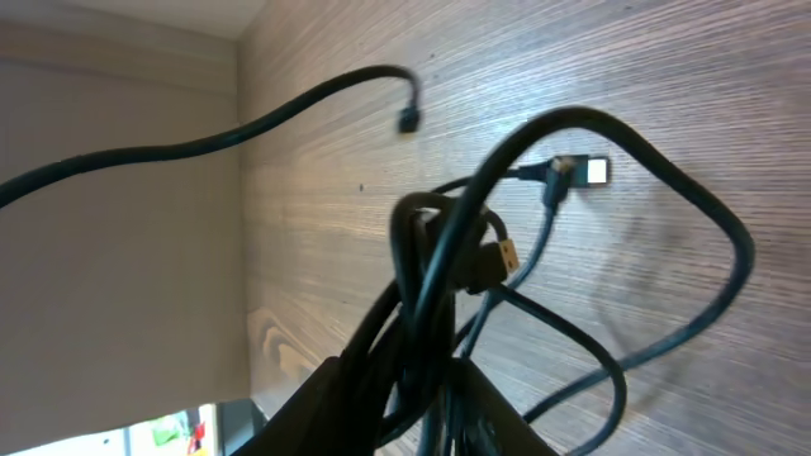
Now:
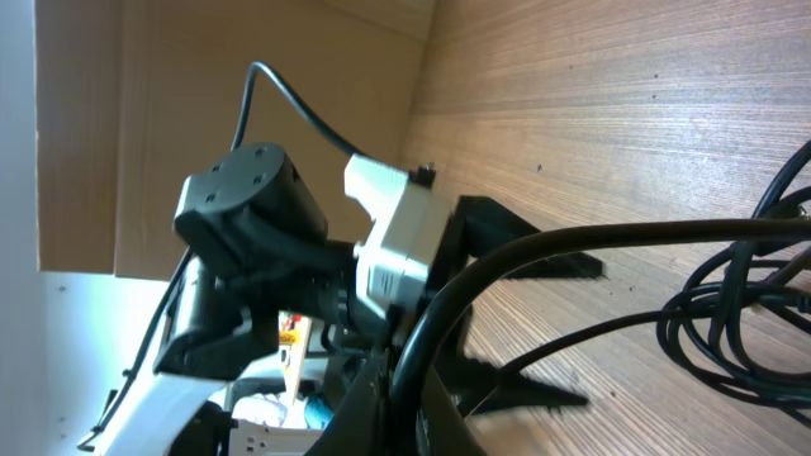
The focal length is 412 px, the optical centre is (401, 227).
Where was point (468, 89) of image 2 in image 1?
[282, 129]
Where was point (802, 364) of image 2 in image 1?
[659, 324]
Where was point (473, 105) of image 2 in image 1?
[290, 144]
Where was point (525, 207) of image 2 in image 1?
[360, 236]
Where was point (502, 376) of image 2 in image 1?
moved
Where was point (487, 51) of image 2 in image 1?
[288, 84]
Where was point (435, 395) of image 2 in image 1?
on the gripper
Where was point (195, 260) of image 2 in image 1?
out of view
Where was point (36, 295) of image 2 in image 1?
out of view
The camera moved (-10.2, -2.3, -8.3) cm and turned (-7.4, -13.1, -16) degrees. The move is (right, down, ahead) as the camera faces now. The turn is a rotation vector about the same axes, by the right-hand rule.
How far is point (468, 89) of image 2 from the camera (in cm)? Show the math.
Match in image 1: (282, 129)
Lens distortion: small
Without the rotation = (282, 129) rotated by (7.4, 13.1, 16) degrees = (414, 58)
Shift in x = 414 - 468 = -54 px
Pixels from centre = 414 - 401 = 13 px
Depth = (focal length * move right - pixels from centre * move ahead) / shift = (412 * (-10.2) - 13 * (-8.3)) / (-54) = (-4202.4 - (-107.9)) / (-54) = -4094.5 / (-54) = 75.8 cm
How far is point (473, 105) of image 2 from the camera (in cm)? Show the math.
Match in image 1: (290, 144)
Lens distortion: small
Without the rotation = (290, 144) rotated by (7.4, 13.1, 16) degrees = (418, 76)
Shift in x = 418 - 473 = -55 px
Pixels from centre = 418 - 401 = 17 px
Depth = (focal length * move right - pixels from centre * move ahead) / shift = (412 * (-10.2) - 17 * (-8.3)) / (-55) = (-4202.4 - (-141.1)) / (-55) = -4061.3 / (-55) = 73.8 cm
